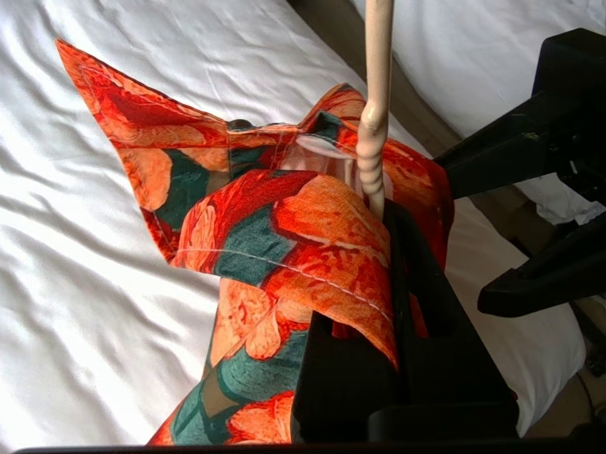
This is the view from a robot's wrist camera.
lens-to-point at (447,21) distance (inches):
36.5
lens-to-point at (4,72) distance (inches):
18.7
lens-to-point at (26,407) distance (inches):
13.3
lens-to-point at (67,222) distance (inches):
16.2
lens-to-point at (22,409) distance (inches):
13.3
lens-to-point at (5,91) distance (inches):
18.2
